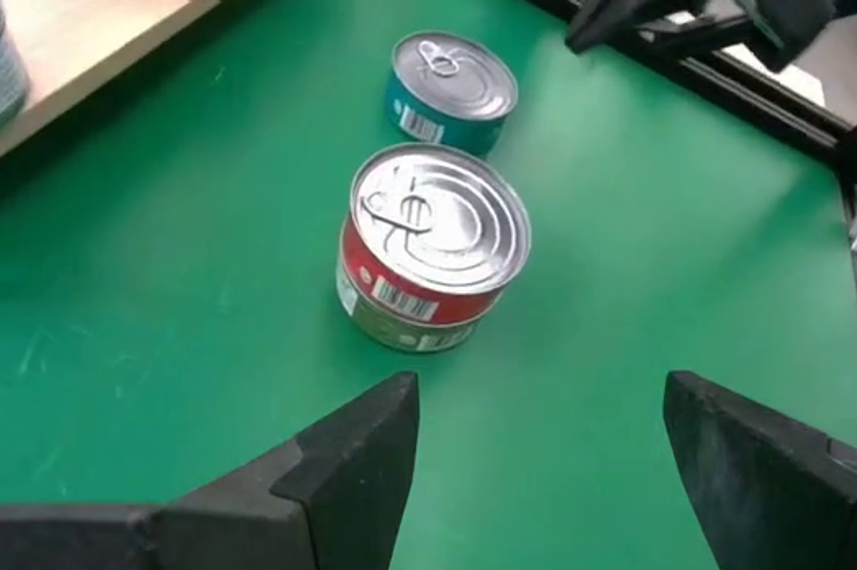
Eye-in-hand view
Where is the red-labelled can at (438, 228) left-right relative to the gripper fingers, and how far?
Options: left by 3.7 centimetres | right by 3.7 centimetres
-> left by 3.7 centimetres
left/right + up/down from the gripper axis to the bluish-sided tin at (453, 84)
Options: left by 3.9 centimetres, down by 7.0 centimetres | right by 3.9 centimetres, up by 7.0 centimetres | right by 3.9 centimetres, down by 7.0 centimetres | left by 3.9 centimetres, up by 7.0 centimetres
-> left by 3.9 centimetres, up by 7.0 centimetres
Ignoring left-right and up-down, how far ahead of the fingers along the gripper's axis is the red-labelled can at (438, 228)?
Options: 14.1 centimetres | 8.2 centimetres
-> 14.1 centimetres
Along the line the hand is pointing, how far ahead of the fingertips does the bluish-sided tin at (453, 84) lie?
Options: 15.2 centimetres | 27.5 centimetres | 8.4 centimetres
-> 27.5 centimetres
